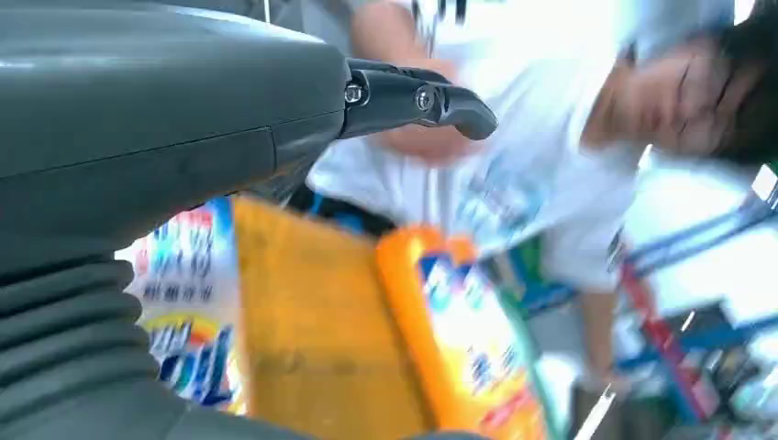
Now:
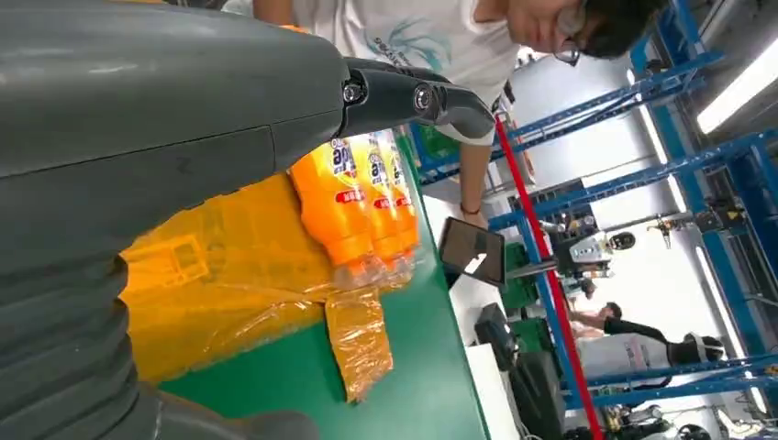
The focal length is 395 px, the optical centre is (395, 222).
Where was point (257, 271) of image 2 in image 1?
out of view
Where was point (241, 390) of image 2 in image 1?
out of view
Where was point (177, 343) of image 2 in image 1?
out of view
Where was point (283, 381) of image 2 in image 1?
out of view
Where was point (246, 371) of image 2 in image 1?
out of view
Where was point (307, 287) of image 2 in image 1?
out of view
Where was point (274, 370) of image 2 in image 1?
out of view
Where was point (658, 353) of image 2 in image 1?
out of view
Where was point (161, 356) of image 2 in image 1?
out of view
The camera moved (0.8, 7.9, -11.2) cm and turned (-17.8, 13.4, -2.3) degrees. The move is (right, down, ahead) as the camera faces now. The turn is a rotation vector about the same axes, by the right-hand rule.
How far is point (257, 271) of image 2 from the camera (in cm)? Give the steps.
In image 1: out of view, so can't triangulate
Depth by eye ≈ 37.8 cm
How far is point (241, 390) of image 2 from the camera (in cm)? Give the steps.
In image 1: out of view, so can't triangulate
Depth by eye ≈ 33.5 cm
